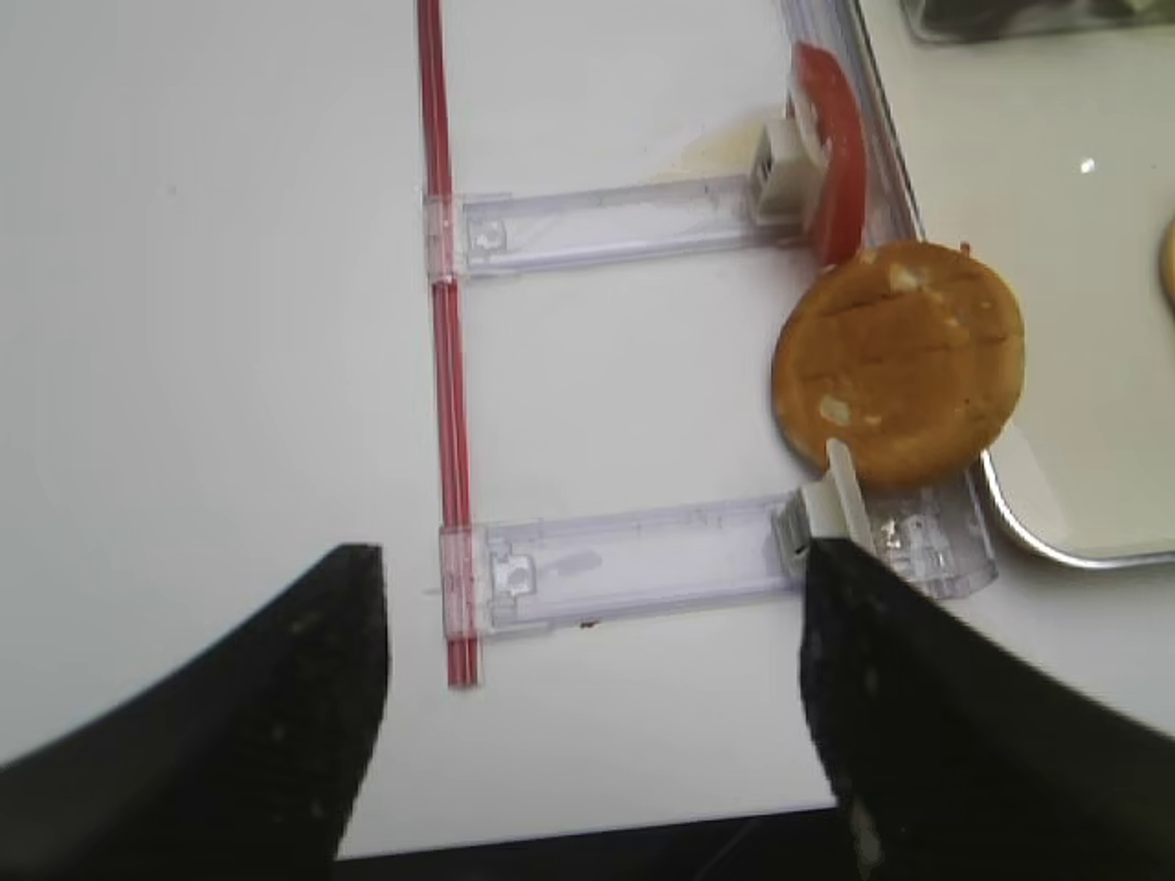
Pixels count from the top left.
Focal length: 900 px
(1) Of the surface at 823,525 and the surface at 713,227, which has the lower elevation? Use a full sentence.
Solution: The one that's lower is the surface at 713,227.
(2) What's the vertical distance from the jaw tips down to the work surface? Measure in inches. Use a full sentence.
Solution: The fingertips are 7.7 inches off the work surface.
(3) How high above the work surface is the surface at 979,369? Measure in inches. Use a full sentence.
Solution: Measured up from the work surface, the surface at 979,369 is at 2.1 inches.
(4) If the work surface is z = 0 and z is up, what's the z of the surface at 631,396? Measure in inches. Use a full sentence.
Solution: Relative to the work surface, the height of the surface at 631,396 is 0.0 inches.
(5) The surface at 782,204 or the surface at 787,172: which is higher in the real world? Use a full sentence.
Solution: Of the surface at 782,204 and the surface at 787,172, the surface at 787,172 is higher.
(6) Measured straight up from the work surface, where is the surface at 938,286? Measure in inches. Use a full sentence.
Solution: Relative to the work surface, the height of the surface at 938,286 is 1.9 inches.
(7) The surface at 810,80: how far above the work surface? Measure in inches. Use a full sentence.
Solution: The surface at 810,80 is 2.3 inches above the work surface.
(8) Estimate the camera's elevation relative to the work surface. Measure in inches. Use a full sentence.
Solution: The camera is 12.6 inches above the work surface.
